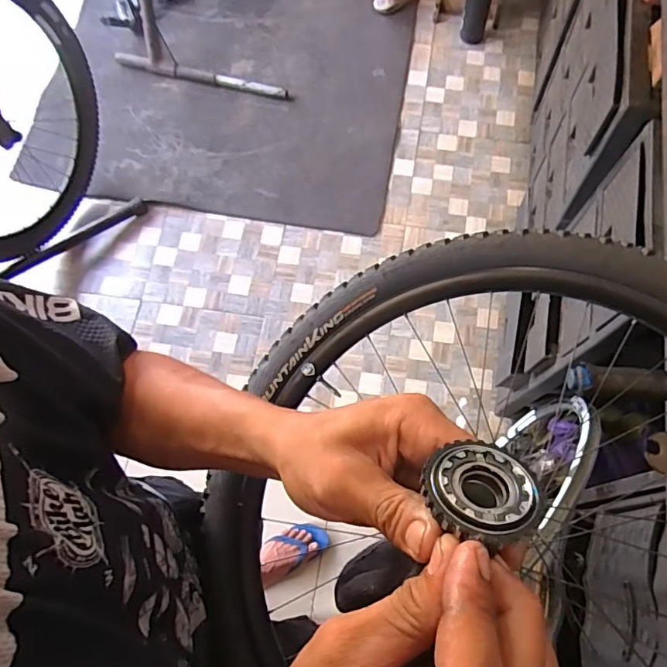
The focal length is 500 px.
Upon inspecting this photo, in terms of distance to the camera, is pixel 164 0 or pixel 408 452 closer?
pixel 408 452

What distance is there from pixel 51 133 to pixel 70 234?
28.5 centimetres

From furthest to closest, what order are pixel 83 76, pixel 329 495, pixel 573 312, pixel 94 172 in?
1. pixel 94 172
2. pixel 83 76
3. pixel 573 312
4. pixel 329 495

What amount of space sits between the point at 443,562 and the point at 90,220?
181.3 cm

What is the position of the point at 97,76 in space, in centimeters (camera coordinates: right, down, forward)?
(-81.6, -86.9, 200.9)

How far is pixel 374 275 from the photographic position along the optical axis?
0.670 meters

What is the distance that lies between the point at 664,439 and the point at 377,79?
1705mm

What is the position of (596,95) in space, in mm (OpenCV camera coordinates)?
(532, -458, 1055)

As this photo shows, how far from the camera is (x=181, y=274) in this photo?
170.3 cm

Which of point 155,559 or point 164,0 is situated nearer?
point 155,559

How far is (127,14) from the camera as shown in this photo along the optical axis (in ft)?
6.908

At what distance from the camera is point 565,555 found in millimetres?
768

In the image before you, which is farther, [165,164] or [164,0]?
[164,0]

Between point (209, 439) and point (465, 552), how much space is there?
21.0 centimetres

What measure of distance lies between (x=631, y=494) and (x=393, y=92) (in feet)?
5.350

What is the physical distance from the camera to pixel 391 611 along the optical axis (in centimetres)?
17.5

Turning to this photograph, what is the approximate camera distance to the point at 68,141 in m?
1.693

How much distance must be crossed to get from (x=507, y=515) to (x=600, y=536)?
710mm

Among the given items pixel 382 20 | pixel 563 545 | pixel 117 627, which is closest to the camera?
pixel 117 627

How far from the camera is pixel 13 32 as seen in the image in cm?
154.1

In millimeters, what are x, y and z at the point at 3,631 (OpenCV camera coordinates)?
(-147, 135, 218)

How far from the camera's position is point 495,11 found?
1.970 meters

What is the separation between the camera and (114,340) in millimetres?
404
